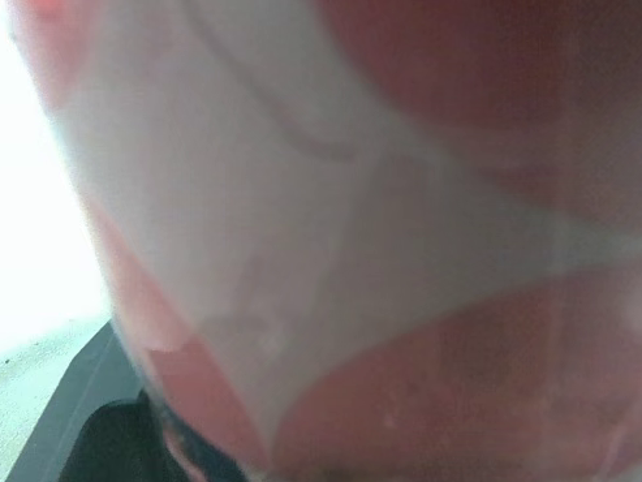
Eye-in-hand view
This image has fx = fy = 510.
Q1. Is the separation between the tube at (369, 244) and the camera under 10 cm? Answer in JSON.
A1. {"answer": true}

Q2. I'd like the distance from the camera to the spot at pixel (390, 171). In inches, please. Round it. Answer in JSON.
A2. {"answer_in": 2}

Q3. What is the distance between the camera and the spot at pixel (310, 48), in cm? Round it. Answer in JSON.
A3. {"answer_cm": 5}

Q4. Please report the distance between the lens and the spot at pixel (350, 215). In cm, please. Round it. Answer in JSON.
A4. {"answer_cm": 5}

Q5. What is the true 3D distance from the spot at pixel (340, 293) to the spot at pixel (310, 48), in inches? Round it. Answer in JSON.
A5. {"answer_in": 1}

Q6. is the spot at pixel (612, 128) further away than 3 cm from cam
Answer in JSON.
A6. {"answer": true}

